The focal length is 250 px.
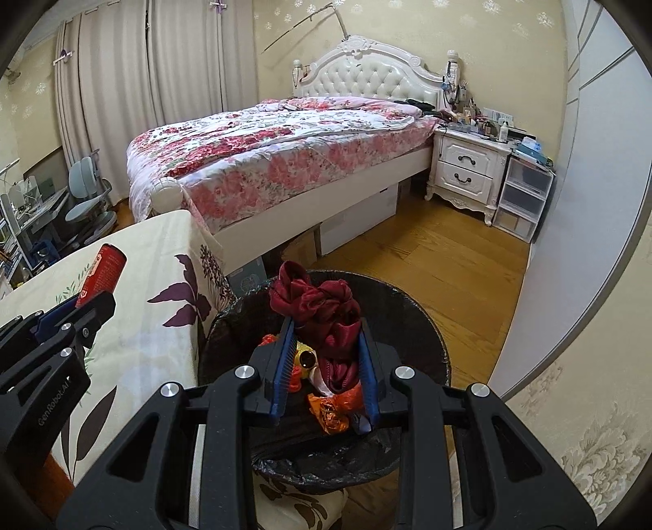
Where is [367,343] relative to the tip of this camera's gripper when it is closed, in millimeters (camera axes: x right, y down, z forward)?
(15, -4, -33)

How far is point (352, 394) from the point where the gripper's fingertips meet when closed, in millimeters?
178

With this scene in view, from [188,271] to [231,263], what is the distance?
589 mm

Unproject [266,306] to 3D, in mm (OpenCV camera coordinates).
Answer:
(-84, 61, 342)

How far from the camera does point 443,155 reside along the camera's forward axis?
4.814 ft

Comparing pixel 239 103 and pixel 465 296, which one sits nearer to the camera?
pixel 465 296

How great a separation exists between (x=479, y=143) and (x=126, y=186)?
11.033ft

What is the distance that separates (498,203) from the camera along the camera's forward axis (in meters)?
1.376

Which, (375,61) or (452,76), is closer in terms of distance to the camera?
(452,76)

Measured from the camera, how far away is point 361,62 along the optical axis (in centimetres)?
178.0

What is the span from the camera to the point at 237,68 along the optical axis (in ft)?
7.577

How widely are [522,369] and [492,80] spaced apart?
77.34 inches

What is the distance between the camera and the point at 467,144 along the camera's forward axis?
1.306m

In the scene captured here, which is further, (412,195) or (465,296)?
(412,195)

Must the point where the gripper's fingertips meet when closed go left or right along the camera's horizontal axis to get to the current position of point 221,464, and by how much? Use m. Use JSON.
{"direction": "left", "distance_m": 0.025}

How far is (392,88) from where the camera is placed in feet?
5.703

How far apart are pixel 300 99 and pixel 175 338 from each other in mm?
2167

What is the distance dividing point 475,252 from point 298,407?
4.413 ft

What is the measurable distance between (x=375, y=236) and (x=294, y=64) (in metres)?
2.488

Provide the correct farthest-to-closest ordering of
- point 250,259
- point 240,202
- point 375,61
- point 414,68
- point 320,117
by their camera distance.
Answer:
1. point 375,61
2. point 414,68
3. point 320,117
4. point 250,259
5. point 240,202

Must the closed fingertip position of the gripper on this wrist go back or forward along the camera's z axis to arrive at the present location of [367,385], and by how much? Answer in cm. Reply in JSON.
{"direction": "back", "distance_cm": 5.0}

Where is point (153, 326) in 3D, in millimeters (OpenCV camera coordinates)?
(-171, 62, 199)

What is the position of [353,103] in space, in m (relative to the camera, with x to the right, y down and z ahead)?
(0.192, -1.116, 1.500)

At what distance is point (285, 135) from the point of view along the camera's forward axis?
33.17 inches

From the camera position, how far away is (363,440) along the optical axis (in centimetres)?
21.9

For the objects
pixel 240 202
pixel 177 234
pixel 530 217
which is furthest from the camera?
pixel 530 217

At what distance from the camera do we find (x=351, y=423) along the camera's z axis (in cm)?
28.0
